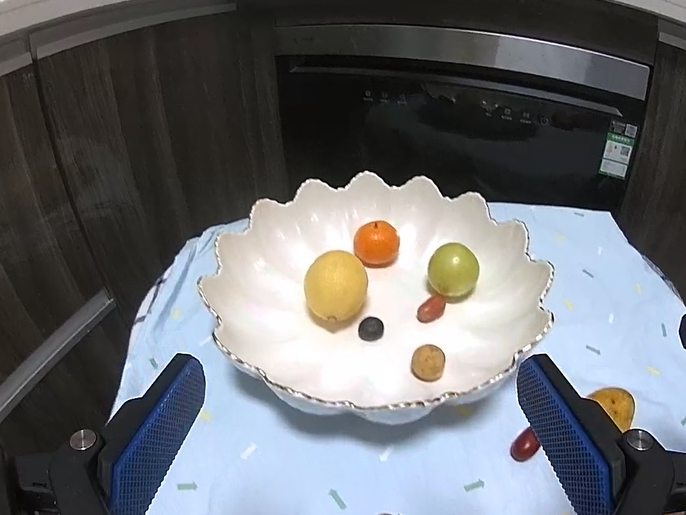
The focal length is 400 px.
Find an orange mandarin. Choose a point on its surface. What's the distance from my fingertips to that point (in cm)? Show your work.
Where the fingertips would meet: at (359, 349), depth ≈ 13.1 cm
Orange mandarin: at (377, 244), depth ≈ 38.1 cm
Ahead = object depth - fingertip depth = 38.1 - 13.1 = 25.0 cm
Right of the fingertips ≈ 1.6 cm
Down from the fingertips ≈ -3.7 cm
Total distance = √(ahead² + right² + down²) = √(25.0² + 1.6² + (-3.7)²) = 25.3 cm
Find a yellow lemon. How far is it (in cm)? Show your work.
Position in the image: (335, 286)
Edges: (304, 289), (367, 289)
Span in the image = 367 - 304 = 63 px
Physical span ≈ 5.2 cm
Distance = focal length × physical span / span in the image = 400 × 5.2 / 63 = 33.0 cm
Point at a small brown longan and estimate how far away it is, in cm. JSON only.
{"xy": [428, 363], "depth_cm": 27.6}
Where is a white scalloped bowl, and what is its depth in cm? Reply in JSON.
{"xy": [513, 253], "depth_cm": 34.1}
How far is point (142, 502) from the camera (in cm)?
6.4
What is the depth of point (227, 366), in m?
0.299
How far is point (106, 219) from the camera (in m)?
0.433
